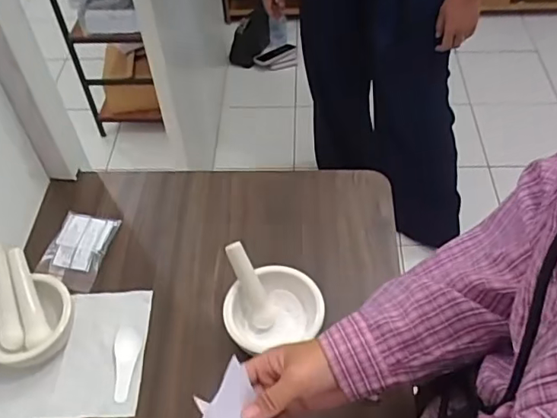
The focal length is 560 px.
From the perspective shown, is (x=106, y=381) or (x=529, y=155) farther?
(x=529, y=155)

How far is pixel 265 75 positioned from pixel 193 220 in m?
1.446

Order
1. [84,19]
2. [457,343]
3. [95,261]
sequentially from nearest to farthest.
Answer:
[457,343] < [95,261] < [84,19]

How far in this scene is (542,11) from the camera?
2.246 metres

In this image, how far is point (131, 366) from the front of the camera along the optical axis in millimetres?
564

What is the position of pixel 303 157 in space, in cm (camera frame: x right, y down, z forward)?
(8.6, -17.9, 193.5)

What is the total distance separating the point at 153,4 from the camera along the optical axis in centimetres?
115.4

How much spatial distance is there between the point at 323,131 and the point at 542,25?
128.2 cm

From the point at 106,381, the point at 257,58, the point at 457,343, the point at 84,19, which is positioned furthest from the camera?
the point at 257,58

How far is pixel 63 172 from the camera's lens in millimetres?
738

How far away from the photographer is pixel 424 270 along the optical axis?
491 millimetres

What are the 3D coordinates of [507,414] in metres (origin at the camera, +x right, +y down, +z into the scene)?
(0.132, 0.119, 0.321)

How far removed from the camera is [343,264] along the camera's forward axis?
64.8 centimetres

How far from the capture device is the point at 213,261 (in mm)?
652

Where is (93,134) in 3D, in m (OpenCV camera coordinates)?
(-0.632, -0.253, 1.903)

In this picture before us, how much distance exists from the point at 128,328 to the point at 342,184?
0.314 metres

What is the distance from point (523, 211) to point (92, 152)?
1.704 metres

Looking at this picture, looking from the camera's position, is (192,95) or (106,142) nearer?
(192,95)

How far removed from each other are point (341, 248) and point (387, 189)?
0.115 metres

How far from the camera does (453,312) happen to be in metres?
0.401

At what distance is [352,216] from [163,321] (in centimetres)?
25.7

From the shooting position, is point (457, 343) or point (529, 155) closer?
point (457, 343)

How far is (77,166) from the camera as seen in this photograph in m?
0.748
